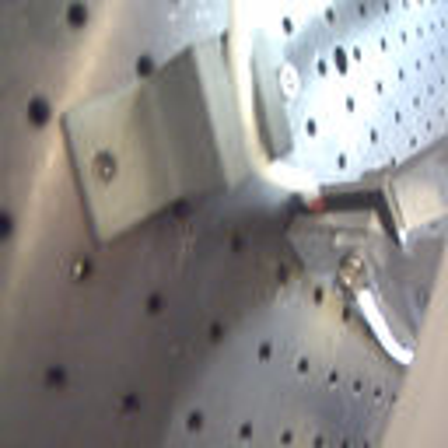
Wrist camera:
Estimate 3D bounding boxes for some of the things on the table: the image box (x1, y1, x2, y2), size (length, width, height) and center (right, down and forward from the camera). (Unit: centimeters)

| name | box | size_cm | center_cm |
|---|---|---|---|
| gray metal bracket | [63, 42, 248, 242] | [3.6, 2.8, 2.8] | [-1.8, -1.5, 9.3] |

